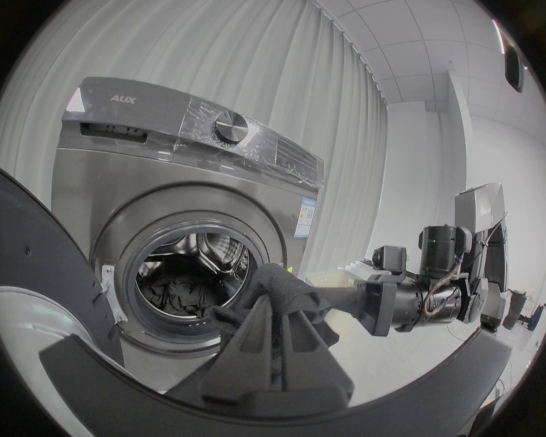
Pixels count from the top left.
Tell which is farther away: point (263,215) or point (324,251). Tell me briefly. point (324,251)
which is nearer, point (260,247) or point (372,113)
Answer in a sentence. Point (260,247) is closer.
I wonder if point (181,204) is further away from the camera than point (275,242). Reply YES or NO. NO
Depth reading at point (379,226), in millimeters? Tell me briefly. Roughly 2035 millimeters.
